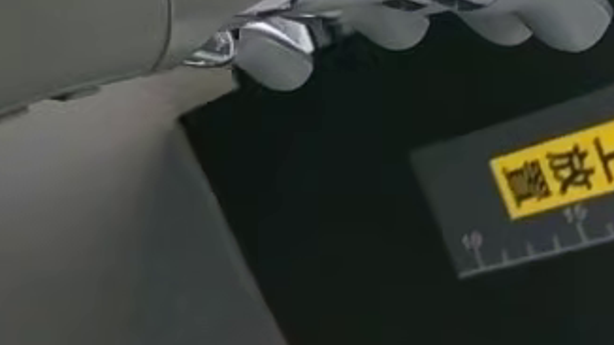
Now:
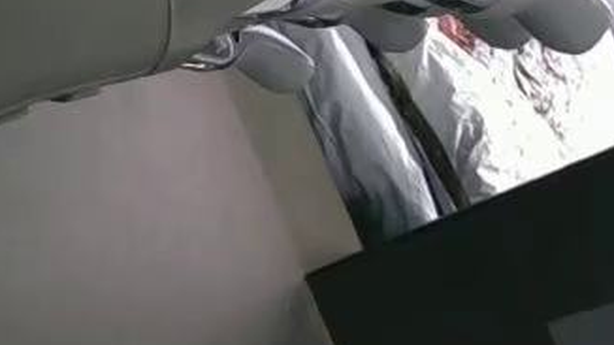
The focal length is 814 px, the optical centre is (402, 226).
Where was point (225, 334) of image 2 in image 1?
[90, 172]
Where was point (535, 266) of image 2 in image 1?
[398, 99]
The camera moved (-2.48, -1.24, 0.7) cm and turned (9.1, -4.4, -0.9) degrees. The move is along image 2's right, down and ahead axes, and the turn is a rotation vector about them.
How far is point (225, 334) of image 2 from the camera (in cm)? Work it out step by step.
Match in image 1: (90, 172)
Lens distortion: small
Corrected for the turn = (90, 172) rotated by (-9.1, 4.4, 0.9) degrees = (159, 297)
Parallax in x = 159 - 225 = -66 px
Pixels from centre = 159 - 402 = -243 px
Depth = (focal length · move right - pixels from centre · move ahead) / parallax = (814 · (-2.48) - (-243) · 0.7) / (-66) = (-2018.72 - (-170.1)) / (-66) = -1848.62 / (-66) = 28.0 cm
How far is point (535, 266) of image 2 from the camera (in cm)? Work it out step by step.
Match in image 1: (398, 99)
Lens distortion: small
Corrected for the turn = (398, 99) rotated by (-9.1, 4.4, 0.9) degrees = (461, 230)
Parallax in x = 461 - 535 = -74 px
Pixels from centre = 461 - 402 = 59 px
Depth = (focal length · move right - pixels from centre · move ahead) / parallax = (814 · (-2.48) - 59 · 0.7) / (-74) = (-2018.72 - 41.3) / (-74) = -2060.02 / (-74) = 27.8 cm
